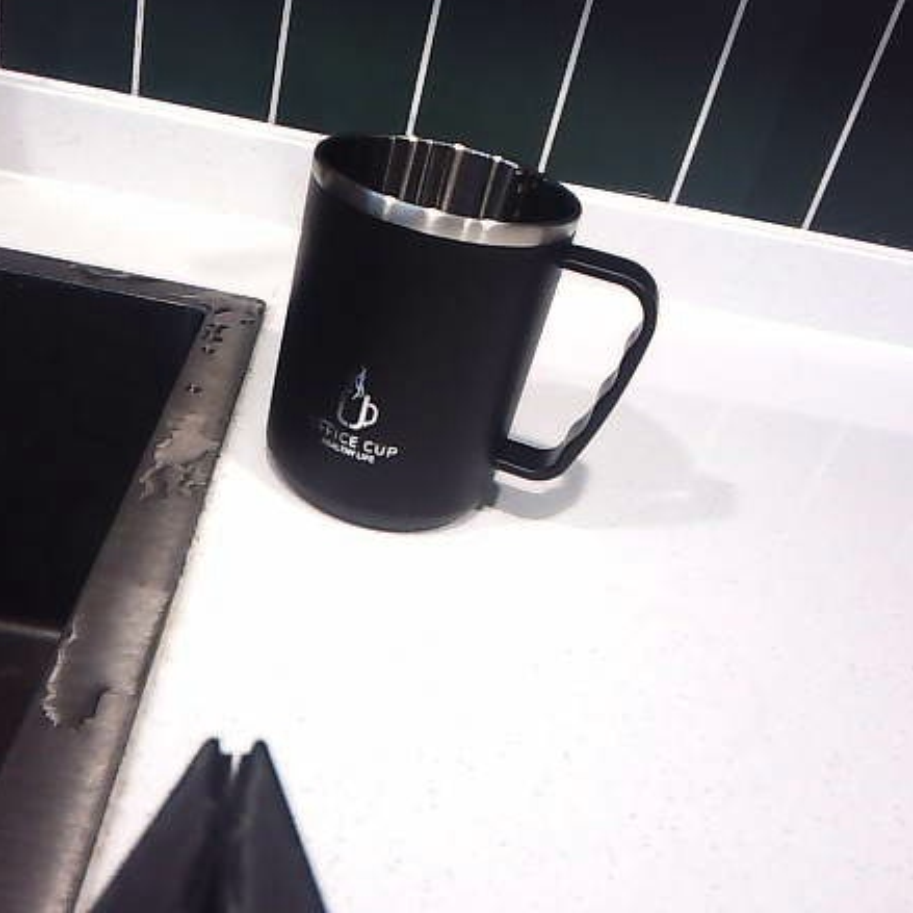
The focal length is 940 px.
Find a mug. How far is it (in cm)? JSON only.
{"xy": [435, 246], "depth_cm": 26.0}
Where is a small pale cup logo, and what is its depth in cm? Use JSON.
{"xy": [356, 412], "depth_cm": 29.0}
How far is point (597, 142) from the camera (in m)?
0.524
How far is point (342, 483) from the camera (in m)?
0.303
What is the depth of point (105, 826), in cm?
20.1
